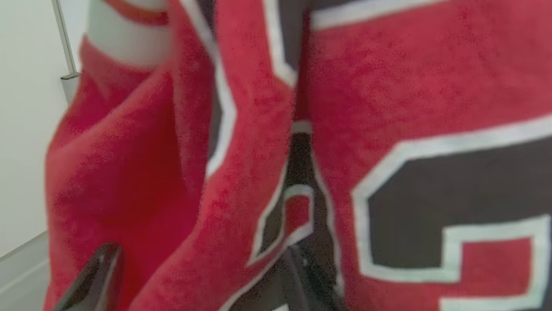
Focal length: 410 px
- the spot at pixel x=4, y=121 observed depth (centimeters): 67.5
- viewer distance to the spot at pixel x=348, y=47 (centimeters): 7.1
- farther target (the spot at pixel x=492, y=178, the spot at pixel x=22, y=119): spot at pixel x=22, y=119
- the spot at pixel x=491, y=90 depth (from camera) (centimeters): 7.2
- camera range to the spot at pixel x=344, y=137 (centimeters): 7.3
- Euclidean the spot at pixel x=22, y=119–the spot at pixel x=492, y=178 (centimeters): 81.1
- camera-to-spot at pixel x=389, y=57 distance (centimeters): 7.2
